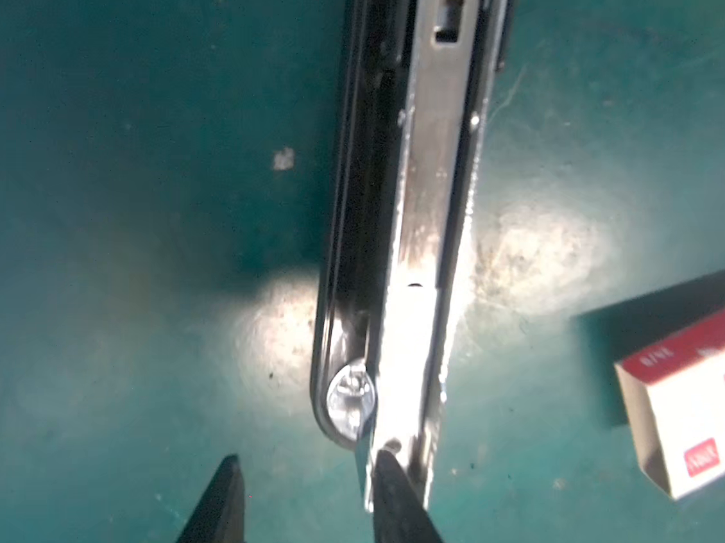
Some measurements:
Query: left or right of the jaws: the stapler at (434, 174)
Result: right
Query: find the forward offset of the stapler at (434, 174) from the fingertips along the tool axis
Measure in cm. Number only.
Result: 2.4
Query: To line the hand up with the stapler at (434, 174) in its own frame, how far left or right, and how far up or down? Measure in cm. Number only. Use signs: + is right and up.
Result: 2.8, 5.3
